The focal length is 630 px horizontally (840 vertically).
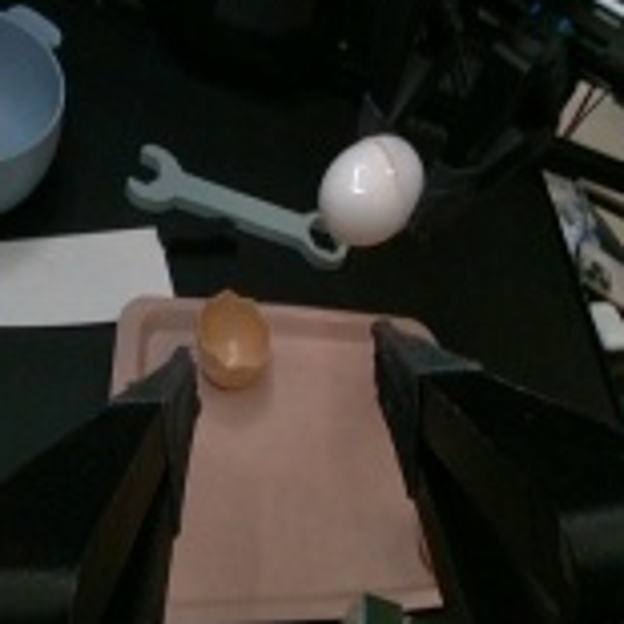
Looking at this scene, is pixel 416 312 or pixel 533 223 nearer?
pixel 416 312

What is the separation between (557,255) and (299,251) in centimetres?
25.2

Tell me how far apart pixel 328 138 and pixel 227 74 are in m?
0.094

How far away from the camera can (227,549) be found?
0.319m

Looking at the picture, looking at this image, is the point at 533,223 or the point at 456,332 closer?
the point at 456,332

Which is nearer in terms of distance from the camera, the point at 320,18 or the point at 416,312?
the point at 416,312

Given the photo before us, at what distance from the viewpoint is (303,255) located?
44.9 cm

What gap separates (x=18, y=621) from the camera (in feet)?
0.225

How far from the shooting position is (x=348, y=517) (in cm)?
35.3

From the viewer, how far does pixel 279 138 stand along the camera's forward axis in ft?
1.658

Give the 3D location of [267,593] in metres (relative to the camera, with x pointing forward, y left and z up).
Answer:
(0.315, 0.022, -0.104)

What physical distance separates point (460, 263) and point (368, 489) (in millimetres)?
197

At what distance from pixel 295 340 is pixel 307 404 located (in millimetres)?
36

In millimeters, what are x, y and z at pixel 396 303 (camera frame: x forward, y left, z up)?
(459, -60, 5)

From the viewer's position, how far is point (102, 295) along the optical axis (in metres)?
0.368

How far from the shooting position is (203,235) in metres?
0.414

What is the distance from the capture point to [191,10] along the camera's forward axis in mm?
517

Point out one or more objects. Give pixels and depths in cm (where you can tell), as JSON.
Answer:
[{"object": "held white egg", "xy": [368, 187]}, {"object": "white card", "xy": [82, 279], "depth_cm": 36.9}, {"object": "brown egg", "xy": [227, 344], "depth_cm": 35.2}, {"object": "plate", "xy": [263, 493], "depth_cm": 34.2}, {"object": "grey wrench", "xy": [203, 191], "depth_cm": 43.6}]
